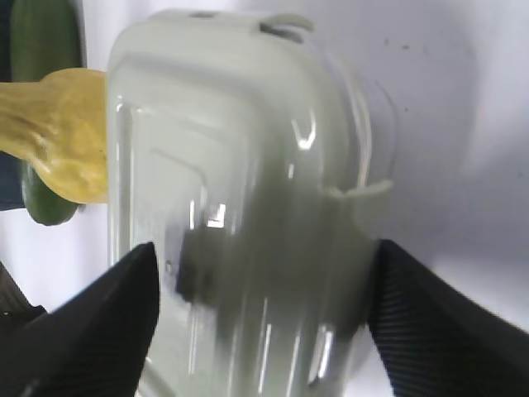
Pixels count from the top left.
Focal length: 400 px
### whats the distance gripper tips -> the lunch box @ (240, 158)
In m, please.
roughly 0.043 metres

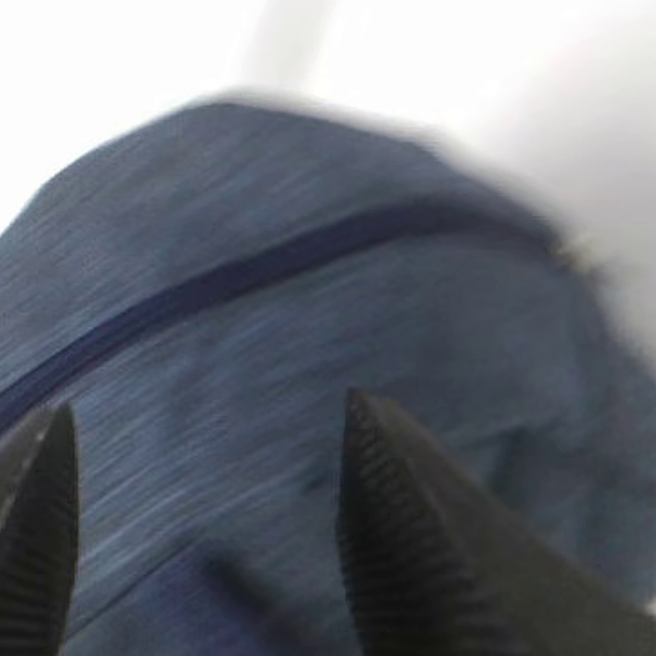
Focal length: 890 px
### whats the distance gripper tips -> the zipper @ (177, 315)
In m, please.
roughly 0.076 metres

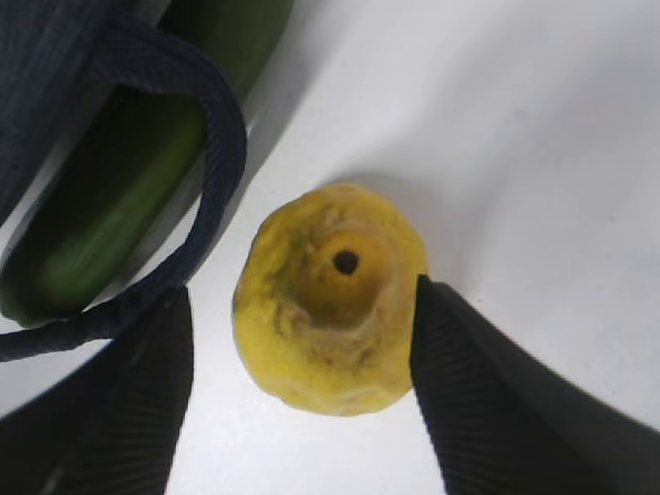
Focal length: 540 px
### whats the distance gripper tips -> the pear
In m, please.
roughly 0.032 metres

